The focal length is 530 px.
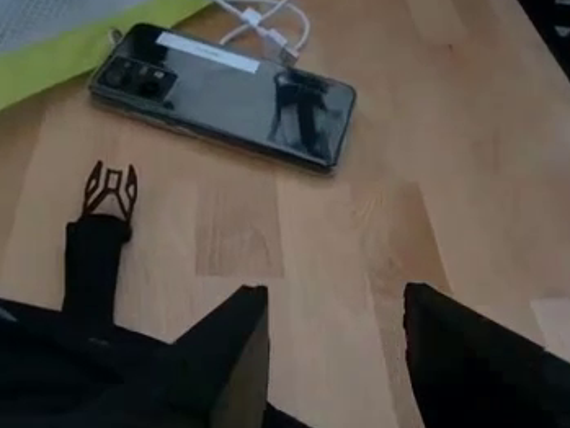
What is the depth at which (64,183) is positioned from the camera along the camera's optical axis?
271mm

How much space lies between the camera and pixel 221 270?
0.256 m

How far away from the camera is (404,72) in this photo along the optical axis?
1.278ft

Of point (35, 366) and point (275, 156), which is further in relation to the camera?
point (275, 156)

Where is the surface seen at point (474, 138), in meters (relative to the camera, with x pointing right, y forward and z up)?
(0.128, 0.355, 0.051)

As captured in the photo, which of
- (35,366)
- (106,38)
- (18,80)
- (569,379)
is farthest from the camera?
(106,38)

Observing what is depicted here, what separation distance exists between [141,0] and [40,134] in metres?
0.150

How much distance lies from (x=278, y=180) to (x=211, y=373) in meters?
0.237

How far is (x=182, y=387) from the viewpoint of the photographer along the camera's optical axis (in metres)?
0.063

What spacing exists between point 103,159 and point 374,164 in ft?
0.515

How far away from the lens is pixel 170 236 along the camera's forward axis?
0.863 ft

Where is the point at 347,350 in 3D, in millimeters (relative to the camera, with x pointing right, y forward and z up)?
(28, 242, -62)

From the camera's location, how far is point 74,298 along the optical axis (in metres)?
0.227

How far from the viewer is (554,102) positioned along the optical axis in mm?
399

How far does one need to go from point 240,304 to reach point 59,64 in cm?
27.8

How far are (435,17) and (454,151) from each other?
16.6cm

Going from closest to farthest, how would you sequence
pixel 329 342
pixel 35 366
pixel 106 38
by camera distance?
pixel 35 366
pixel 329 342
pixel 106 38

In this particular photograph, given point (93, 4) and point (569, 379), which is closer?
point (569, 379)

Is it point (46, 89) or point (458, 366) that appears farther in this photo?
point (46, 89)

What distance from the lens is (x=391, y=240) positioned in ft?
0.942

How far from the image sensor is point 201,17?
0.387 metres

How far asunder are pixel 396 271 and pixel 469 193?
0.274 ft

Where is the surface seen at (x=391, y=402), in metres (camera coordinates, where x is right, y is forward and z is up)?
(0.046, 0.230, -0.082)
